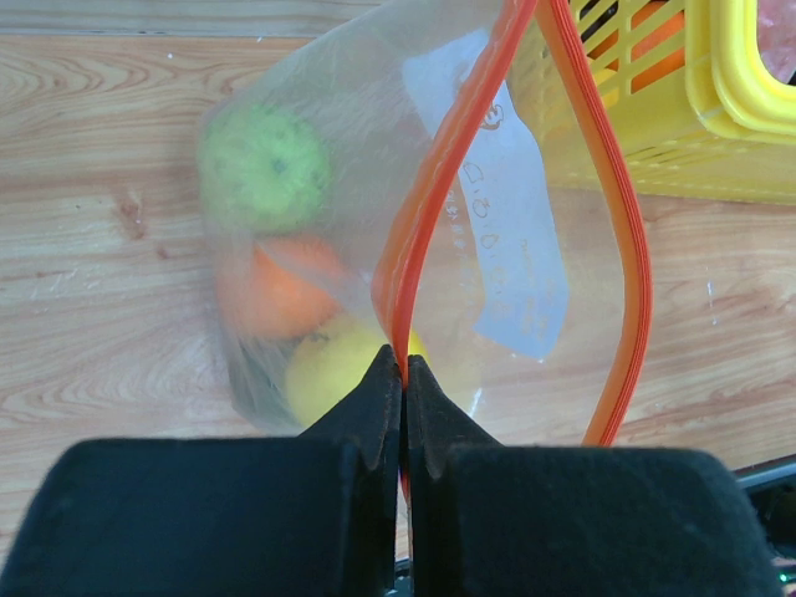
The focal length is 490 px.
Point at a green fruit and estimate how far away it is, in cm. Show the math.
Location: (264, 161)
Edges: (254, 230), (274, 108)
Span in pixels = sqrt((274 - 254)**2 + (230 - 108)**2) = 124 px
Real span ~ 9.1 cm
Depth = focal length * real span / span in pixels = 490 * 9.1 / 124 = 36.0 cm
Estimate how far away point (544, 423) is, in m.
0.413
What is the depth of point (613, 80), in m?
0.254
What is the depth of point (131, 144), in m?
0.333
